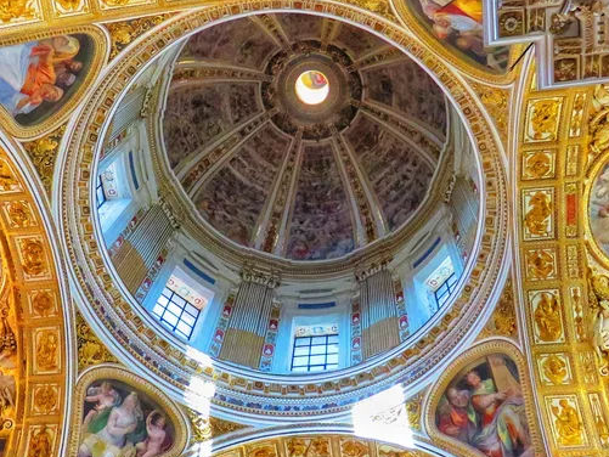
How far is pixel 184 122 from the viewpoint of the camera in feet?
74.0

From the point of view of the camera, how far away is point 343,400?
15695 millimetres

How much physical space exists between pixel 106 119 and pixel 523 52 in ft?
26.2

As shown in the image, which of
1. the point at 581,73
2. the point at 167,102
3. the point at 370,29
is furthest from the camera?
the point at 167,102

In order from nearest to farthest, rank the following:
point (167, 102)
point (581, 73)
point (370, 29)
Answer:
point (581, 73) → point (370, 29) → point (167, 102)

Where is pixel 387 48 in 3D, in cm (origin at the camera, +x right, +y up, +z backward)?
(257, 565, -2373)

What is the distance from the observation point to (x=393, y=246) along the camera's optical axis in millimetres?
21370

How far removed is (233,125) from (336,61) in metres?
3.90

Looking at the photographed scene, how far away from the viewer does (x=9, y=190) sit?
14.5m

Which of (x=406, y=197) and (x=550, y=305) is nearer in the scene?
(x=550, y=305)

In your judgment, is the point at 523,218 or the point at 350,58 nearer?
the point at 523,218

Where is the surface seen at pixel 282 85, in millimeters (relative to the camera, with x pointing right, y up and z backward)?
(-722, 4644, -24603)

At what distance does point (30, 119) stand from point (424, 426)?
379 inches

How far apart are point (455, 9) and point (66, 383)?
10.2 metres

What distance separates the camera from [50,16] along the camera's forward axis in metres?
12.8

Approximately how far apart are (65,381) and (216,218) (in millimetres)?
8074

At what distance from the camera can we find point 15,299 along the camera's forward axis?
1531 centimetres

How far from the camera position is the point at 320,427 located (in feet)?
50.3

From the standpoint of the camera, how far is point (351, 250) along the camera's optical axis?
2219 cm

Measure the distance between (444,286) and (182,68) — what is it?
9.94 m

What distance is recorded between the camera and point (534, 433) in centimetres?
1404

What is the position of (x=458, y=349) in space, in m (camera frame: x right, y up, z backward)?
(3.07, -2.41, -15.25)

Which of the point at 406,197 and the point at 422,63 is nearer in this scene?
the point at 422,63
